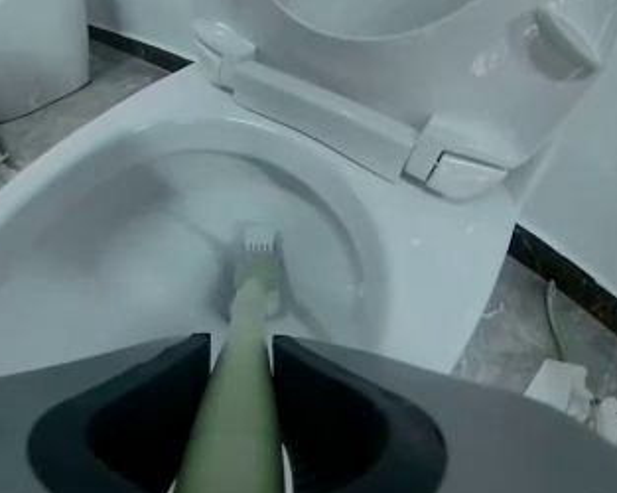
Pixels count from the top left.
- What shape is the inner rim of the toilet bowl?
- Rounded, like an oval
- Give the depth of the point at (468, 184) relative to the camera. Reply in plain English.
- The camera sees the point at (468, 184) at a depth of 212 mm.
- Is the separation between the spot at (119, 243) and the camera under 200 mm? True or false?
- False.
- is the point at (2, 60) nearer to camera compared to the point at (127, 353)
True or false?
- False.
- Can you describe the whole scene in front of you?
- I'm looking down into a white toilet with its seat and lid raised, and my dark gripper is holding a pale green brush-like tool in the bowl. The floor around it is grey, with a dark strip along the bottom of the white walls. A white rounded object stands at the upper left, and a thin hose or cable and some white items lie on the floor at the right.
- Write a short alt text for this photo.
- A gripper holds a pale green brush inside a white toilet bowl.
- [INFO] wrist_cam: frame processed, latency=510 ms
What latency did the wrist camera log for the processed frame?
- The logged latency was 510 ms.
